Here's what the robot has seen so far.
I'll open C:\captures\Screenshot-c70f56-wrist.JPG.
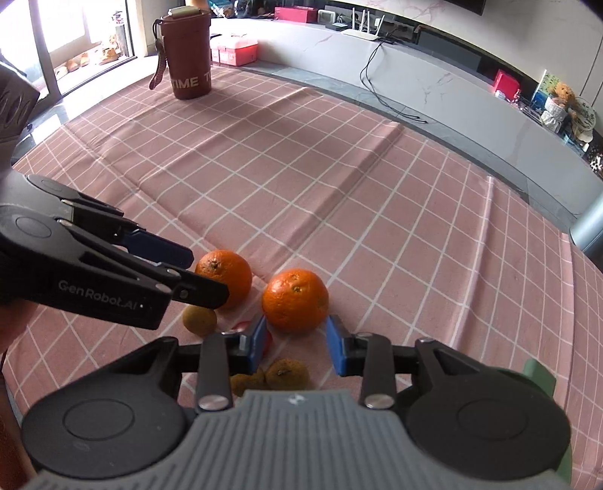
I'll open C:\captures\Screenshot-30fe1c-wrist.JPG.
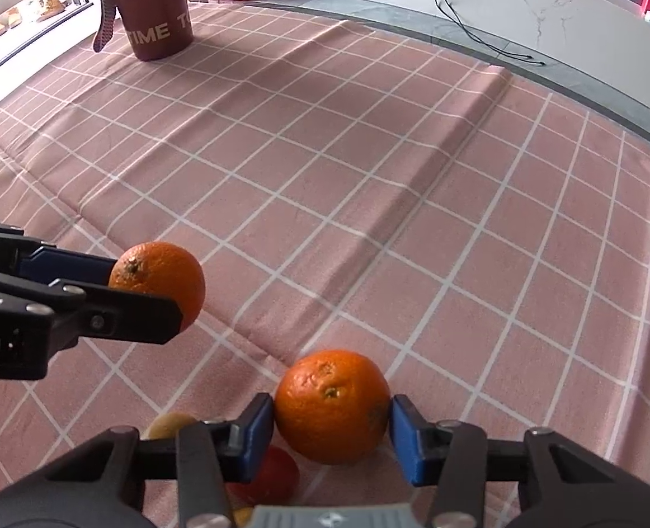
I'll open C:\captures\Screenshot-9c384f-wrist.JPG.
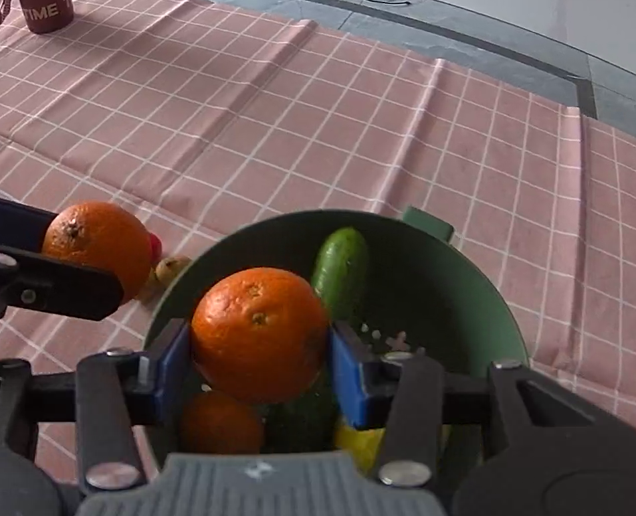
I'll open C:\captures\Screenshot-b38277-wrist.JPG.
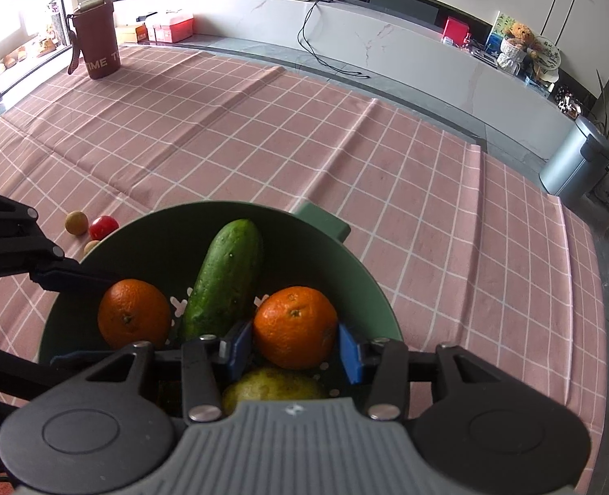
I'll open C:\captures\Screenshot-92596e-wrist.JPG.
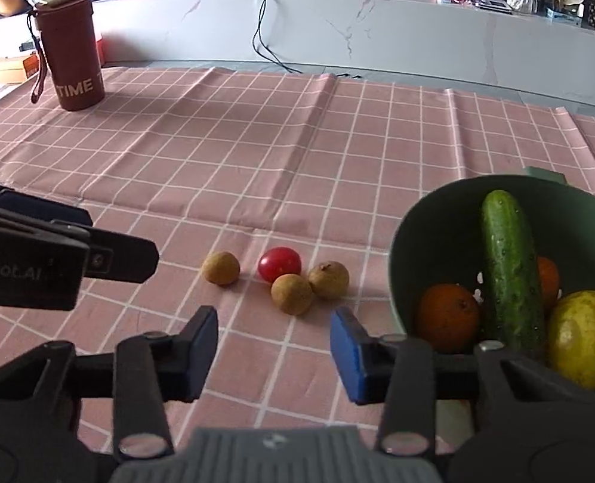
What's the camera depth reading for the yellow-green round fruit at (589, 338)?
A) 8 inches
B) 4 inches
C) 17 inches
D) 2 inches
A

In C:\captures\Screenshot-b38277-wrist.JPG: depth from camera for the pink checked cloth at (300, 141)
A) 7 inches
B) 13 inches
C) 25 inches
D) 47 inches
B

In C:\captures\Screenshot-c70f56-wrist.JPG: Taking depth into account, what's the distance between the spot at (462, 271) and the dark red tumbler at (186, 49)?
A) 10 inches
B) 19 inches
B

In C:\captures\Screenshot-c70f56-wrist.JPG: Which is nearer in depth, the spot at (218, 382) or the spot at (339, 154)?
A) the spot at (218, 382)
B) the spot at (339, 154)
A

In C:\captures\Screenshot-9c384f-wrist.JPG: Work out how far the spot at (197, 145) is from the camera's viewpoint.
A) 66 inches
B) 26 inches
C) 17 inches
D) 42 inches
C

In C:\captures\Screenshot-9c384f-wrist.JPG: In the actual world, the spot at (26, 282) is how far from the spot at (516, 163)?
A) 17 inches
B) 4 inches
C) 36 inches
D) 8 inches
A

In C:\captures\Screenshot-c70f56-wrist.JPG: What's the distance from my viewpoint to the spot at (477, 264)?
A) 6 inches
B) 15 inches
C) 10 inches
C

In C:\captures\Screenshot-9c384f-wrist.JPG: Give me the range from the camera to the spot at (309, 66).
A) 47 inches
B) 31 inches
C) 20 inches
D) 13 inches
C

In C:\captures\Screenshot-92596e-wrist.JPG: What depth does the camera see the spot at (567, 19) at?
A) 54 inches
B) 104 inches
A

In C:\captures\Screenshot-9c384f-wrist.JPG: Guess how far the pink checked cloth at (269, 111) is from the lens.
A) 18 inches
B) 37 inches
A

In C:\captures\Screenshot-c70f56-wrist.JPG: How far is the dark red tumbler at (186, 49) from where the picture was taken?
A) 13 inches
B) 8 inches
A

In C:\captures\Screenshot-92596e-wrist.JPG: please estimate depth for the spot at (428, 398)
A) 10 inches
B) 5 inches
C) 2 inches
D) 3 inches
D

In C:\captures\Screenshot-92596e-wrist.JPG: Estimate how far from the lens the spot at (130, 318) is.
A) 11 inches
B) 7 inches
A

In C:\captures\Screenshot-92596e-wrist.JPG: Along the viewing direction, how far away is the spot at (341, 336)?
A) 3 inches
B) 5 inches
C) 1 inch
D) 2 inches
B

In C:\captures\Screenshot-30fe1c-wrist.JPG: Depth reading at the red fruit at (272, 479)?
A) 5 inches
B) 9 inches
A

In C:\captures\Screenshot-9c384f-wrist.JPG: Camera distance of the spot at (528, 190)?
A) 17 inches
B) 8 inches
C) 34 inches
A

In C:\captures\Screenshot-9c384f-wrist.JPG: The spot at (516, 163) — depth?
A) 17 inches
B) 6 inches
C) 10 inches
A

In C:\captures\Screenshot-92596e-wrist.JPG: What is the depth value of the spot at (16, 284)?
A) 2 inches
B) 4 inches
B

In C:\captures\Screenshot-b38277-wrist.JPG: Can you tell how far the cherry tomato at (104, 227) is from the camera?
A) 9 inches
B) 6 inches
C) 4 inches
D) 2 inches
A

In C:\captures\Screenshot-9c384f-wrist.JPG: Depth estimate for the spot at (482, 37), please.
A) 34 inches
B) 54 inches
B

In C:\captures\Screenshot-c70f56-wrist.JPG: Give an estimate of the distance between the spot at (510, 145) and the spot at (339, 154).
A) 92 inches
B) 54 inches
B

